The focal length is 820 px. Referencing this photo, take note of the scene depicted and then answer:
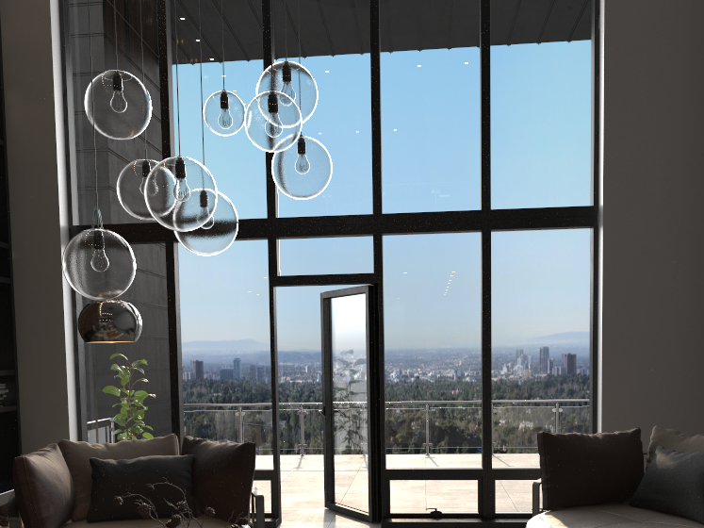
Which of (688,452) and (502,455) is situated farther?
(502,455)

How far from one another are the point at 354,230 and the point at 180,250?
148 centimetres

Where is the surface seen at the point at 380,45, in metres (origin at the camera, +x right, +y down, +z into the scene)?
(0.22, -1.70, 7.02)

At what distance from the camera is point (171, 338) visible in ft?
22.4

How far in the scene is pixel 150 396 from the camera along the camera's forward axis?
22.6 ft

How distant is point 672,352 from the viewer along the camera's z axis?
631 cm

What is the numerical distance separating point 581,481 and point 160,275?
3.81 m

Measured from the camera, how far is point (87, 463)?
5072 mm

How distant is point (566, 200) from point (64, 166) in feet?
13.4

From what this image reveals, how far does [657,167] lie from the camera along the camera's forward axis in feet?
21.2

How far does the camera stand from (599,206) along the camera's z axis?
21.6ft

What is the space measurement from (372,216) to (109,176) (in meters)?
2.24

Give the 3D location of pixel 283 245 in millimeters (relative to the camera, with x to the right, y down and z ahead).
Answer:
(-567, -144, 6924)

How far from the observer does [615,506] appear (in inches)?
200

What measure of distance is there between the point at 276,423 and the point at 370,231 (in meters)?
1.73

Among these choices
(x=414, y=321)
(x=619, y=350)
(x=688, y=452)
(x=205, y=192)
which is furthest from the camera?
(x=414, y=321)

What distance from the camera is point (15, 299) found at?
268 inches

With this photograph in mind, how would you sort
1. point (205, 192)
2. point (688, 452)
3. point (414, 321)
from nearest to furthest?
point (205, 192) → point (688, 452) → point (414, 321)

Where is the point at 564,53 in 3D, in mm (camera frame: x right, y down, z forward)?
(1646, -1602, 6889)

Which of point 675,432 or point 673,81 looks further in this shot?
point 673,81

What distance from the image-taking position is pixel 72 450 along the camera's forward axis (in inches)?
201

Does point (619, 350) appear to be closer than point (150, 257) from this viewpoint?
Yes

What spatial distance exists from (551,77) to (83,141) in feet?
12.6
